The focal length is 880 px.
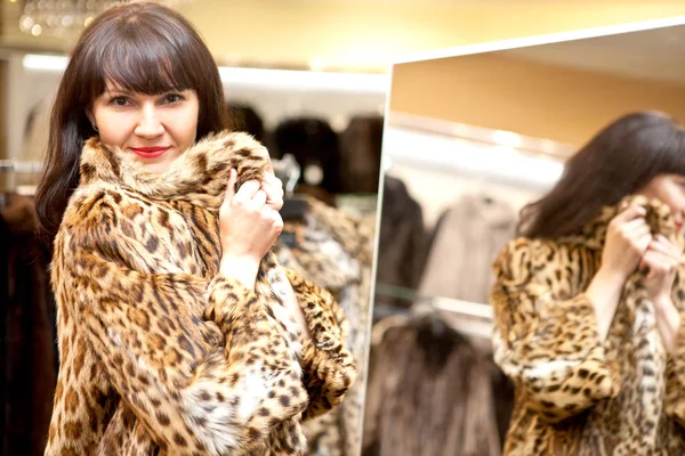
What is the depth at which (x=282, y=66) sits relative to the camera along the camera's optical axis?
11.3 ft

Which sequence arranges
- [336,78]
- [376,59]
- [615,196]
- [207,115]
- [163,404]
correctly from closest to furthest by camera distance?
[163,404] < [207,115] < [615,196] < [336,78] < [376,59]

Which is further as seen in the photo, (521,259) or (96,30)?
(521,259)

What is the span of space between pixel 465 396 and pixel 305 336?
983mm

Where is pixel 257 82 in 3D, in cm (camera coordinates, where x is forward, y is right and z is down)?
(348, -34, -58)

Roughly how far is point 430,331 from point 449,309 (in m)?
0.13

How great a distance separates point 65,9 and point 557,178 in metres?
2.06

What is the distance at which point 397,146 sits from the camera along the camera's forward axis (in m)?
2.58

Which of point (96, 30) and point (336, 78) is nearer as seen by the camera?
point (96, 30)

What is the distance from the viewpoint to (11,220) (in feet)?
8.13

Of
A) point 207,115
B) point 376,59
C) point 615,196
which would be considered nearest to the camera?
point 207,115

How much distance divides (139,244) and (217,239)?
0.16 meters

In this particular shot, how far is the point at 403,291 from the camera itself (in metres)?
2.62

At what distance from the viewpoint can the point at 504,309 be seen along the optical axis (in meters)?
2.16

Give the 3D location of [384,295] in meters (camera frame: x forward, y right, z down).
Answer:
(2.66, 0.13, 0.21)

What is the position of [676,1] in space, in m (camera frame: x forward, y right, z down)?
(2.91, 1.11, -0.75)

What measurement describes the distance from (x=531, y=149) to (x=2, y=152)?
95.1 inches

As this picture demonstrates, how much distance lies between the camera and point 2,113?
3602 mm

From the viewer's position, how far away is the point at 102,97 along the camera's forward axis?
4.82 feet

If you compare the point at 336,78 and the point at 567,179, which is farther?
the point at 336,78

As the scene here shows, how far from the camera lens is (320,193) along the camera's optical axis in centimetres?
303

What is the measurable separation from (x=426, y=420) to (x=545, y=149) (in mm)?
912

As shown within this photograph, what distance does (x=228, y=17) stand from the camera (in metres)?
4.11
